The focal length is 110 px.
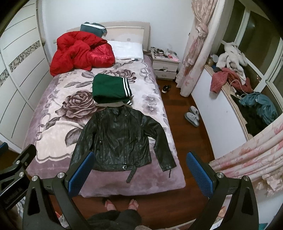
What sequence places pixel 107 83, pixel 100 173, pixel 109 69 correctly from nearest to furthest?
1. pixel 100 173
2. pixel 107 83
3. pixel 109 69

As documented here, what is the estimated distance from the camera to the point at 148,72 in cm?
119.9

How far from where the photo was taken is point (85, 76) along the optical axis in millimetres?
1086

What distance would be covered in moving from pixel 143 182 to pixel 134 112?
507 mm

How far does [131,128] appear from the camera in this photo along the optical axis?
0.764m

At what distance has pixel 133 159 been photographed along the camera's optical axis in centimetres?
63.7

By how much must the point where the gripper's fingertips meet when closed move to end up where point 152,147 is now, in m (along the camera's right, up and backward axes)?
(0.078, -0.148, -0.574)

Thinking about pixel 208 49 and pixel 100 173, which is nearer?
pixel 100 173

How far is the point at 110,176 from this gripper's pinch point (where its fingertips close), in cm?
56.2

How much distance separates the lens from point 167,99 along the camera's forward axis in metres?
1.549

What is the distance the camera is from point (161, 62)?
1504mm

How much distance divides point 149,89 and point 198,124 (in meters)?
0.823

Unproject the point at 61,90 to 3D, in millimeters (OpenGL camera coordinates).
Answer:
(-874, 317, -939)

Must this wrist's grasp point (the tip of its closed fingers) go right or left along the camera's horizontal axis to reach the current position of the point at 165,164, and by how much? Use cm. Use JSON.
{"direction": "right", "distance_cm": 15.8}

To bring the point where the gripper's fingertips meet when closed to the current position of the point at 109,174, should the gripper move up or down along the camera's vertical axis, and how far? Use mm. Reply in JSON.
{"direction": "down", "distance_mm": 290}

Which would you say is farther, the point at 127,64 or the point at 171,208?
the point at 127,64

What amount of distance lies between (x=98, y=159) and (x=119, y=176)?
0.544 ft

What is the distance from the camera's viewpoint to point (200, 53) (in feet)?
3.404

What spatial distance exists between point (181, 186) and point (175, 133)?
28.76 inches

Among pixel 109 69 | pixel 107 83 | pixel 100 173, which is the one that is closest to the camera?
pixel 100 173

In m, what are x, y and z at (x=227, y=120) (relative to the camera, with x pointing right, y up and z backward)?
(0.911, -0.009, -0.865)

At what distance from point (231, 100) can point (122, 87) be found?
104.6 cm

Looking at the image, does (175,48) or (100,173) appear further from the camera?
(175,48)

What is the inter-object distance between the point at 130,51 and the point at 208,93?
1.221 metres

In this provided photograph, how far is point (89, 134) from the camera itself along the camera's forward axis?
2.266 feet

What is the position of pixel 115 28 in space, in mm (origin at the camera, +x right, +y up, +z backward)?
(-382, 1381, -1181)

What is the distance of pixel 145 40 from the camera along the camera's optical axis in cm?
141.0
